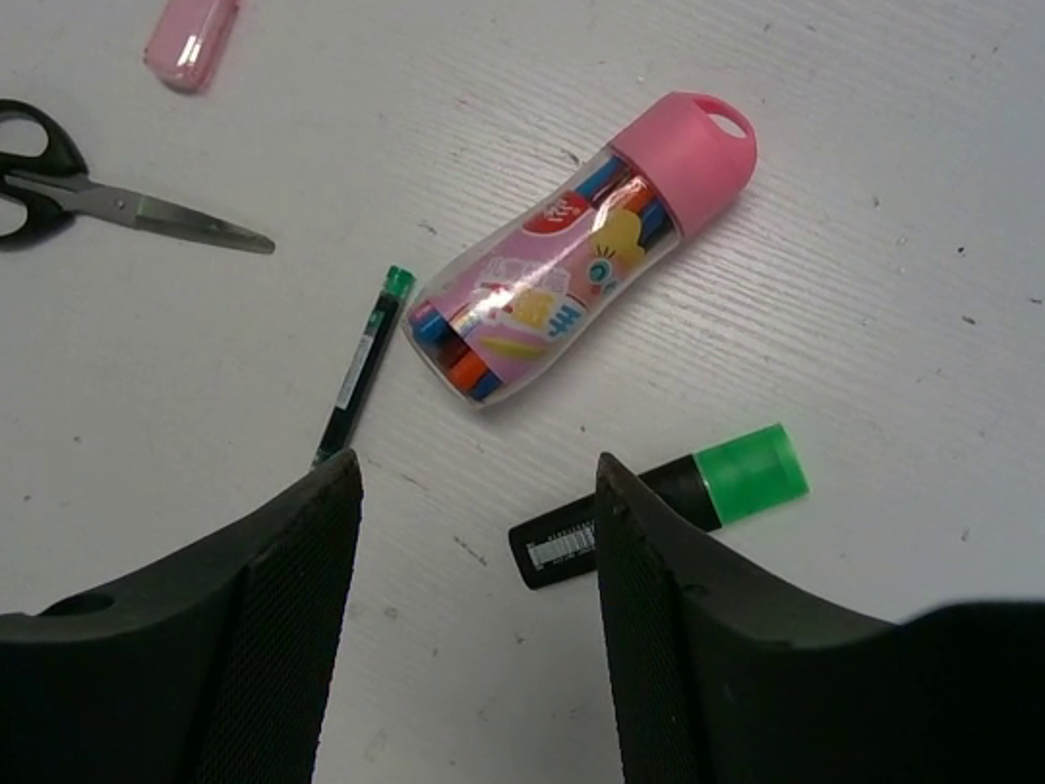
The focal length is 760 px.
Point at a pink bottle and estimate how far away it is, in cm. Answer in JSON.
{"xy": [513, 301], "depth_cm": 24.7}
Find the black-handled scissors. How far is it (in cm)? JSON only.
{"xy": [49, 184], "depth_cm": 32.9}
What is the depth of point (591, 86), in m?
0.290
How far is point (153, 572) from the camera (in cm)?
8.8
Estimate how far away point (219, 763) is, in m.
0.077
